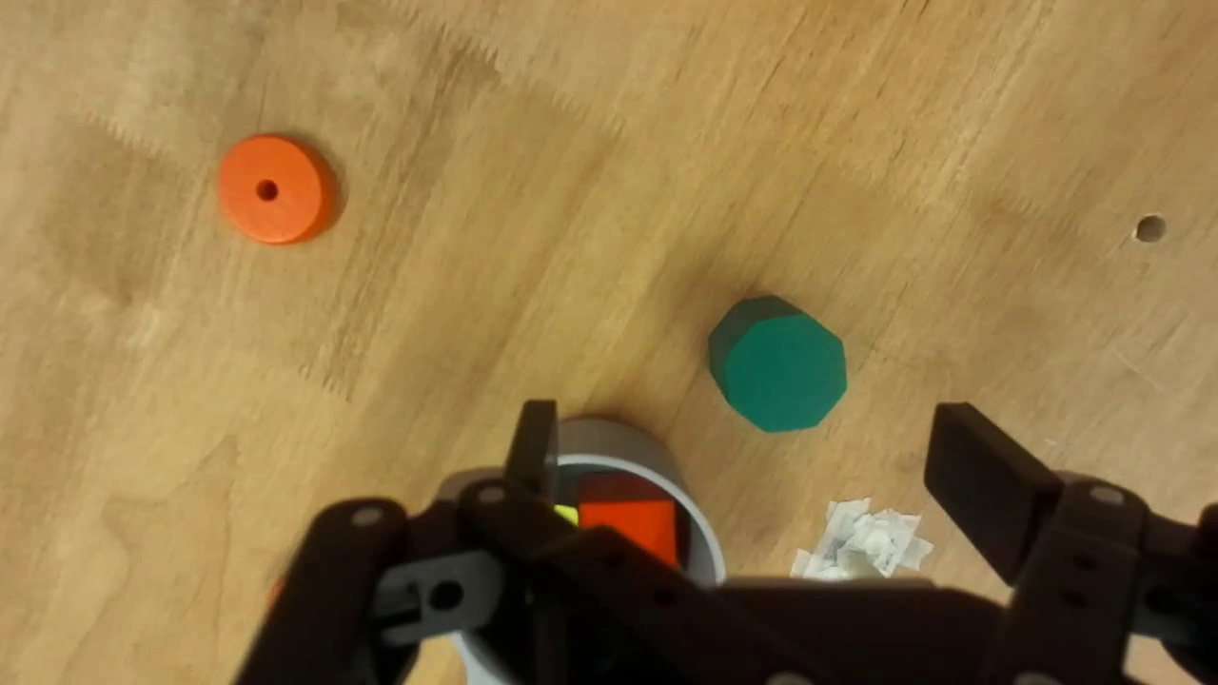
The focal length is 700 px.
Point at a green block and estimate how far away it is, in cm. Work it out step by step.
Position in the image: (781, 367)
Edge pixels: (738, 413), (813, 318)
Apparent span = √((813 - 738)² + (413 - 318)²) = 121 px
Physical span ≈ 3.7 cm
Distance = focal length × physical span / apparent span = 700 × 3.7 / 121 = 21.4 cm
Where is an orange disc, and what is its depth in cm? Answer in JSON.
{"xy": [273, 195], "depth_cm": 24.1}
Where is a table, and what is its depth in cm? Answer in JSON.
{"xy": [476, 246], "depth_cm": 24.8}
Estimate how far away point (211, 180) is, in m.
0.244
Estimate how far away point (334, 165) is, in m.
0.243
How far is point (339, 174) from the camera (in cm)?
24.3
